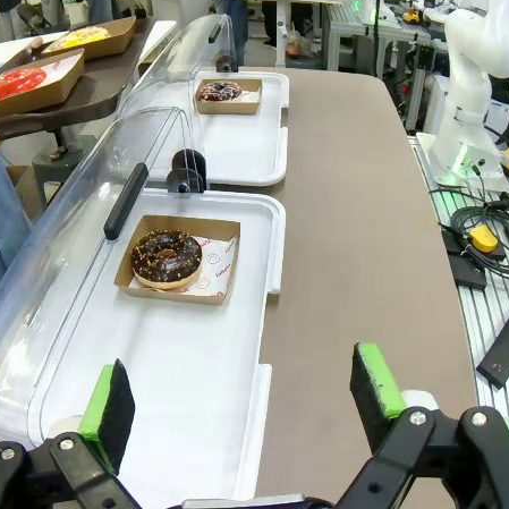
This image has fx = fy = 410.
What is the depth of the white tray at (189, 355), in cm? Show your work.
Actual size ≈ 23.6 cm
Opposite edges: (59, 335), (257, 357)
Apparent size = √((257 - 59)² + (357 - 335)²) = 199 px
Distance from the camera = focal length × actual size / apparent size = 410 × 23.6 / 199 = 48.6 cm
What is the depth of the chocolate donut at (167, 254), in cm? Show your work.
Actual size ≈ 9.3 cm
Opposite edges: (132, 260), (201, 260)
Apparent size = 201 - 132 = 69 px
Distance from the camera = focal length × actual size / apparent size = 410 × 9.3 / 69 = 55.3 cm
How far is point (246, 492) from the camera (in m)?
0.340
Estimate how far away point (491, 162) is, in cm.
87.1
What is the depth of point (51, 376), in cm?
42.9
